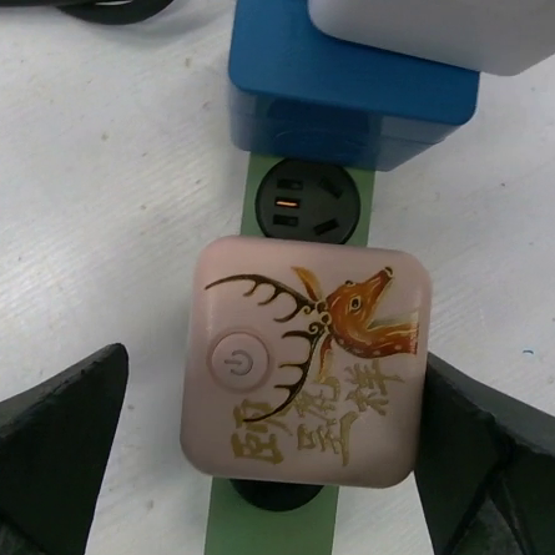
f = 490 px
Rebuilding this photo as paper cutout layers, should the green power strip be placed in front of the blue cube at (314, 96)?
no

Someone ordered these by distance from the lens, farthest first: the green power strip, then the blue cube at (314, 96). Is that correct or wrong?
correct

